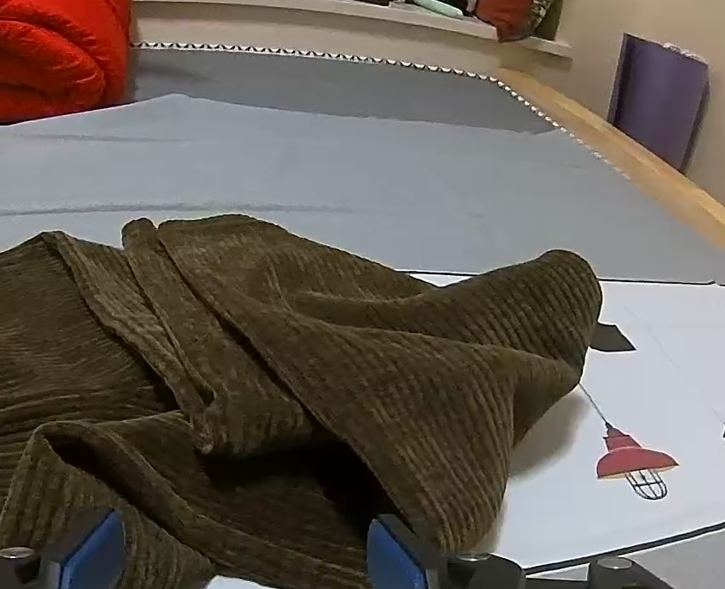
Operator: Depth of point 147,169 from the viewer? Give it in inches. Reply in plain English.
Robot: Its depth is about 28.2 in.
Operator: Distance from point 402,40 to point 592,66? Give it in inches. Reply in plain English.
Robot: It's about 19.2 in.
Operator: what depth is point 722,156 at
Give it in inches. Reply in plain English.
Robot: Close to 50.4 in.
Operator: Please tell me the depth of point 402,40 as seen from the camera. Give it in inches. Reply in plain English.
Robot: Estimated at 57.0 in.
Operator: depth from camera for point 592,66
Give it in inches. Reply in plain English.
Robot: 58.7 in.
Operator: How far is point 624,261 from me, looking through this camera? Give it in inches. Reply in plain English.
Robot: Roughly 29.0 in.
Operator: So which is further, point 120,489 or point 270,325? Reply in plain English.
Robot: It would be point 270,325.
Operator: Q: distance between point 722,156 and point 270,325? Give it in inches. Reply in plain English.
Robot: My estimate is 52.2 in.
